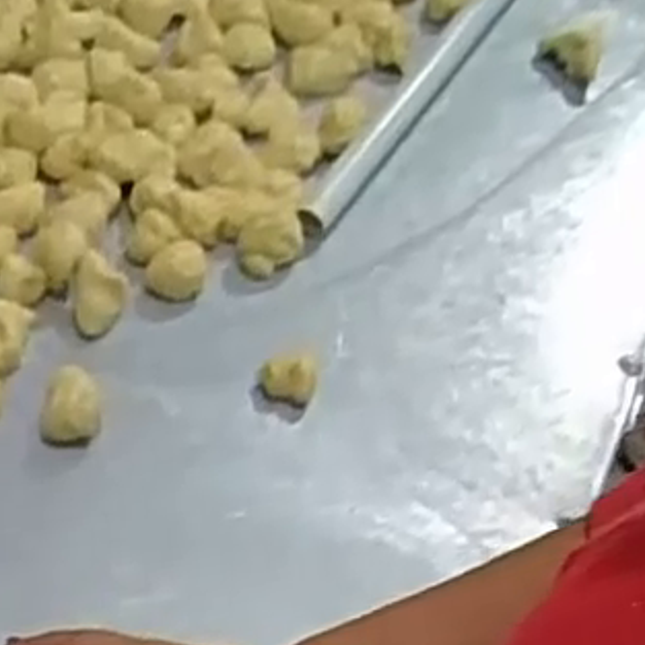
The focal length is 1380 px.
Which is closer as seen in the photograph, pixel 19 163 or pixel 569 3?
pixel 19 163

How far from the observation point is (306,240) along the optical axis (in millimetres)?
756

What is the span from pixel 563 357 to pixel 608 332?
3.1 cm

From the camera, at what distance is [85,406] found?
64.6cm

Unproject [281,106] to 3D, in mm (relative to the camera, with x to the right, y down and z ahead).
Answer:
(-25, -128, 838)

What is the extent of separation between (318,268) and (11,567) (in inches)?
9.61

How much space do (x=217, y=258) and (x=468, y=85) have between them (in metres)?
0.221

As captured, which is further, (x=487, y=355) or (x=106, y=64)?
(x=106, y=64)

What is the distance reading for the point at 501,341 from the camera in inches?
29.14

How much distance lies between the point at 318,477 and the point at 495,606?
14.9cm

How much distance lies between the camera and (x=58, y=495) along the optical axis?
0.639m

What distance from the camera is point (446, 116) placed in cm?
84.9

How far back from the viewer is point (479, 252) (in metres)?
0.778

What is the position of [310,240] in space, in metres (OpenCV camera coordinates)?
(-0.007, -0.044, 0.758)

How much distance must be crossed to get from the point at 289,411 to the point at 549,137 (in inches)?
10.70

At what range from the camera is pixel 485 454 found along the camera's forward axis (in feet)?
2.251

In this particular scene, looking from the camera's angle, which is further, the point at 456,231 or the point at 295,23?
the point at 295,23

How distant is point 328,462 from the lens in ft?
2.202

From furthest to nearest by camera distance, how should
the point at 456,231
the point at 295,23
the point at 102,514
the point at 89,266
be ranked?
the point at 295,23
the point at 456,231
the point at 89,266
the point at 102,514

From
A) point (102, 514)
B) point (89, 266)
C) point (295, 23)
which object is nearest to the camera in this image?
point (102, 514)

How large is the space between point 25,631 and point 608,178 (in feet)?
1.456

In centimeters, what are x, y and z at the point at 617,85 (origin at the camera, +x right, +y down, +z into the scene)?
(18.3, -14.6, 88.7)

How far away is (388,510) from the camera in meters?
0.657
